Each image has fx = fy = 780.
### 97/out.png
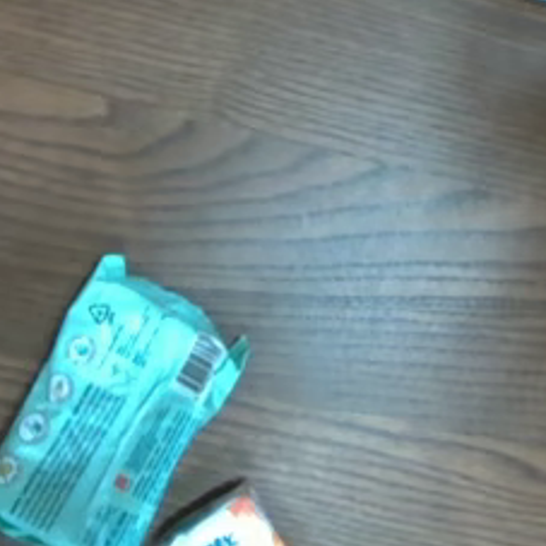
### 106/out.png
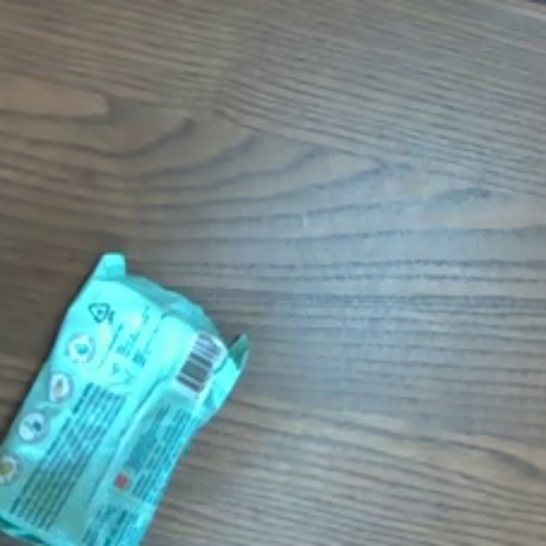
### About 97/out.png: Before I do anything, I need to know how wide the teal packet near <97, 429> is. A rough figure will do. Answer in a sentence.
That'd be about 3 inches.

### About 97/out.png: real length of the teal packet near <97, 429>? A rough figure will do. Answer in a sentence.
I'd put the teal packet near <97, 429> at 5 inches.

